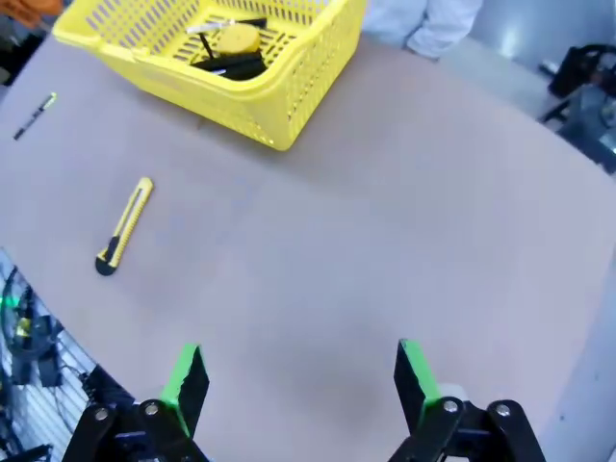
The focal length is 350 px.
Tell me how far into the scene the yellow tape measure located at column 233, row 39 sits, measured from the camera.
Estimated at 40.6 cm.
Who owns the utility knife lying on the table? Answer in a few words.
Can't tell from the photo.
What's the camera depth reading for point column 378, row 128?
I'd say 41.2 cm.
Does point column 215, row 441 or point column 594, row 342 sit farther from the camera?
Point column 215, row 441 is more distant.
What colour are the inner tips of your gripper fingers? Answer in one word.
Green
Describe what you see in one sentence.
My two black gripper fingers with green tips reach over a pale table that holds a utility knife, a marker or pen, and a yellow plastic basket with several items in it, while part of a person in light clothing shows behind the table.
